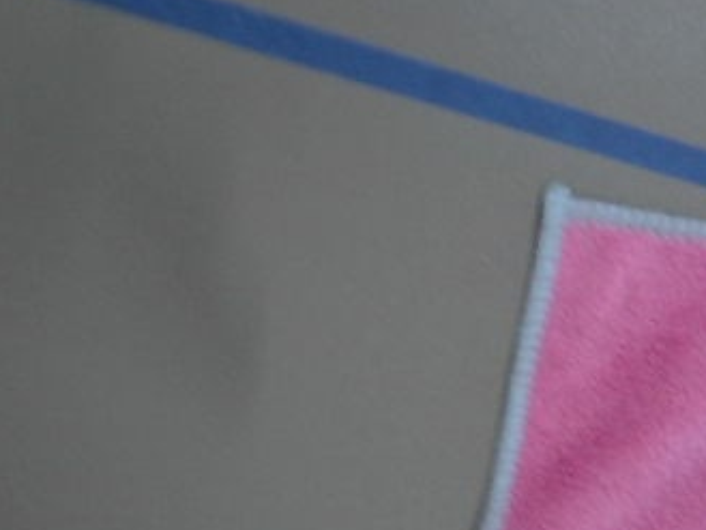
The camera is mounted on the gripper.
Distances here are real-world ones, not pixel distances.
Euclidean distance point <232, 226> to point <554, 217>:
86 millimeters.
sensor-to-point <232, 226> distance:
252 millimeters.
point <114, 91>–point <213, 428> distance:
86 millimeters.
point <554, 217> range from camera:
270 millimeters.
lens-to-point <614, 398> distance:
271 millimeters.
point <181, 436> camera depth:
247 millimeters.
point <241, 432>–point <614, 398> distance:
102 millimeters.
